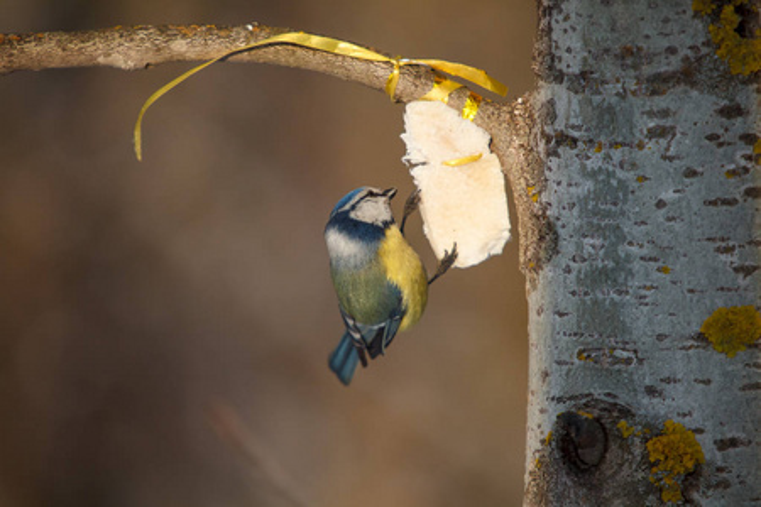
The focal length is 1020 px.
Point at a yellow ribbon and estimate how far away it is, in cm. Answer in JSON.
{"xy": [350, 53], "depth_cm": 54.6}
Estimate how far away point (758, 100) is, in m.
0.471
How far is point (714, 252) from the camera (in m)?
0.471
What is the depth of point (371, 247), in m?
0.594
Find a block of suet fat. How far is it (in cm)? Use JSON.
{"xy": [455, 183], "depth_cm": 56.4}
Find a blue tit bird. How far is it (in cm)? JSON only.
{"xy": [372, 276], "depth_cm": 59.7}
